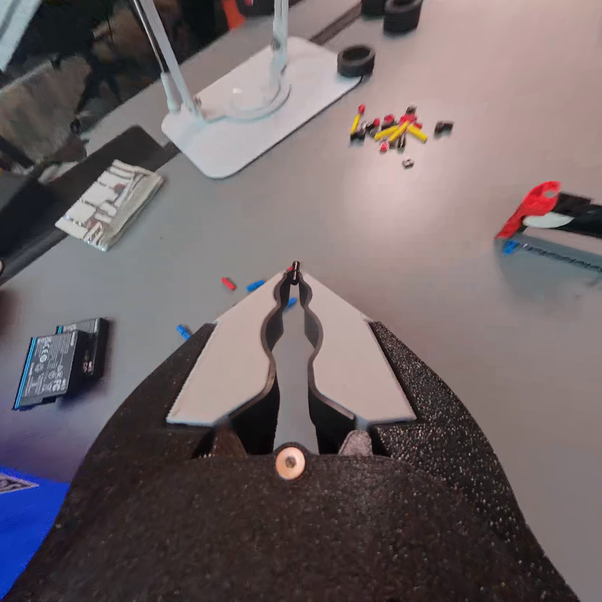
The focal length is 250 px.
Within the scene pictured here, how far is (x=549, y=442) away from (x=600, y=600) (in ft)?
0.208

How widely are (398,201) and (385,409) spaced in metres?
0.202

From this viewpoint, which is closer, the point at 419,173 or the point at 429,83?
the point at 419,173

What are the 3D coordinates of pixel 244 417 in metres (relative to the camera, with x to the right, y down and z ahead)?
(-0.015, 0.030, 0.065)

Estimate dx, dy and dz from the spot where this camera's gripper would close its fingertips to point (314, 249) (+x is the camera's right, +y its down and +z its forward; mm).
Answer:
(11, -30, 65)

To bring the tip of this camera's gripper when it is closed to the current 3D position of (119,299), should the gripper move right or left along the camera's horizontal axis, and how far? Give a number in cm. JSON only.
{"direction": "left", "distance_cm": 17.0}

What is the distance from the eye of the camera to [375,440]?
0.060 metres

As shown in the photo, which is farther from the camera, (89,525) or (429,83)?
(429,83)

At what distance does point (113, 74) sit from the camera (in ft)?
5.478

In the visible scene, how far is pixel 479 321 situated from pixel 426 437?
5.67 inches

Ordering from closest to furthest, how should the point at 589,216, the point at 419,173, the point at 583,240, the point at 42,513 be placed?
the point at 42,513 < the point at 589,216 < the point at 583,240 < the point at 419,173

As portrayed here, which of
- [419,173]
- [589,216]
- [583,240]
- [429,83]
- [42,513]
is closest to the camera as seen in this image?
[42,513]

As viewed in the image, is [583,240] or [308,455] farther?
[583,240]

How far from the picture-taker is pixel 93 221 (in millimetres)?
270

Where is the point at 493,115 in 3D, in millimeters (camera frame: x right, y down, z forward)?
(180, -173, 236)

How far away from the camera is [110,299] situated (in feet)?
0.785

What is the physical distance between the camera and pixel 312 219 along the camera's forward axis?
0.758ft

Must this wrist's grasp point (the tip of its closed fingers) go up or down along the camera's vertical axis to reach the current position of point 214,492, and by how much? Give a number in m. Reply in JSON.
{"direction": "down", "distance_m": 0.050}

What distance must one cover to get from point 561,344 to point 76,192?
49.5 cm

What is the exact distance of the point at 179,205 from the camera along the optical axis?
0.888 feet

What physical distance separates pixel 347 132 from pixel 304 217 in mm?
115

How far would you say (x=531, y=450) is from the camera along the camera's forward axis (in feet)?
0.461

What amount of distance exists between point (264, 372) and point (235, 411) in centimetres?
1.4

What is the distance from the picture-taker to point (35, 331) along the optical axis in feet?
0.792

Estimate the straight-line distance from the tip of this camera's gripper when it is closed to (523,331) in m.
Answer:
0.148

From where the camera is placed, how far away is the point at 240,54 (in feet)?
1.207

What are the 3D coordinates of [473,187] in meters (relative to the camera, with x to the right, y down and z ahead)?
(0.145, -0.094, 0.211)
